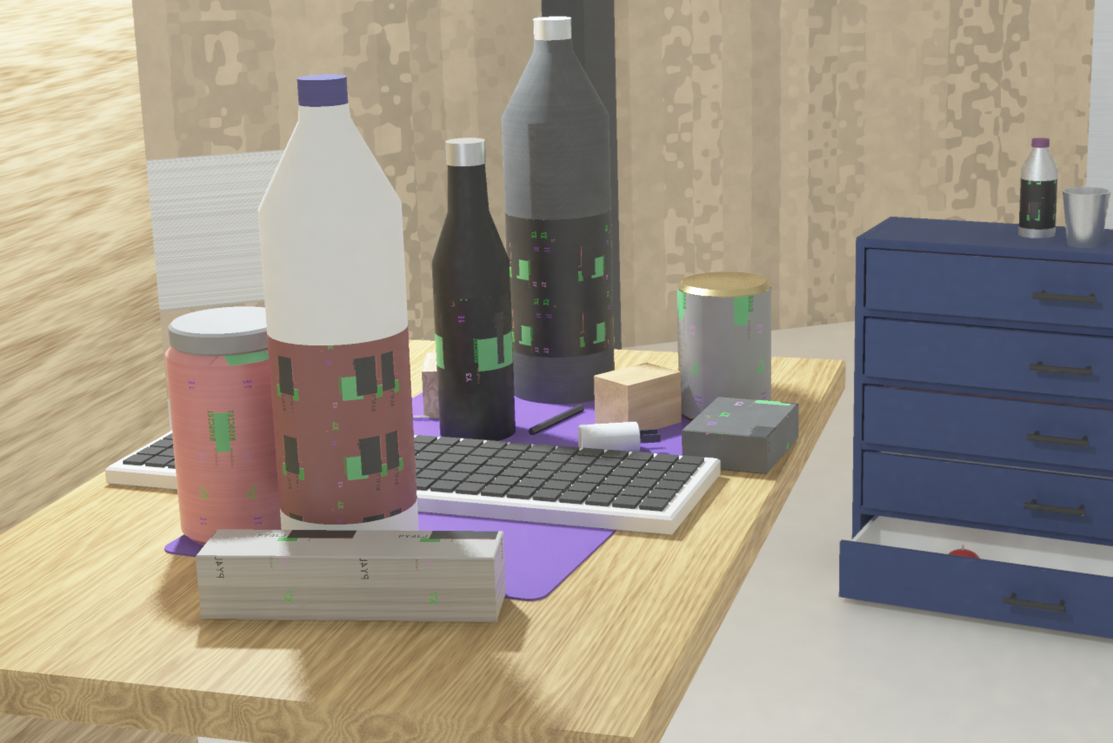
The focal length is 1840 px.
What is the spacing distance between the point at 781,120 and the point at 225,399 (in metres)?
3.98

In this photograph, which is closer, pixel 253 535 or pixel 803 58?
pixel 253 535

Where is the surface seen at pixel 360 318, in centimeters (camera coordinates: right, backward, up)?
(-11.9, -111.3, 3.2)

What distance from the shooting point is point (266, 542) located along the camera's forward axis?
1114 millimetres

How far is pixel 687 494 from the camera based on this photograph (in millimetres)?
1262

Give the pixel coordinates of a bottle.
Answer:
(337,326)

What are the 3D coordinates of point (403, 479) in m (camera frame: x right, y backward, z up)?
(-0.096, -1.159, -0.068)

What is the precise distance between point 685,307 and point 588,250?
10.6cm

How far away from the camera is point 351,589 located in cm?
109.2

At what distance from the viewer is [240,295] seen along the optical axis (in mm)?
2976

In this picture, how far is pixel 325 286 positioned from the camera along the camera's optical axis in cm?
110.3

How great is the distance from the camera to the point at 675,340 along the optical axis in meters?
5.08

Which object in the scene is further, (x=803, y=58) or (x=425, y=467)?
(x=803, y=58)

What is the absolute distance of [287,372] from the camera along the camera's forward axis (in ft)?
3.70

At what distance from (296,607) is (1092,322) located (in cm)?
223.7

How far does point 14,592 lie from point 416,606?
0.883 ft

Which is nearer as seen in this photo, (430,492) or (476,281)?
(430,492)

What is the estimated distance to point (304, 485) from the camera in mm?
1142
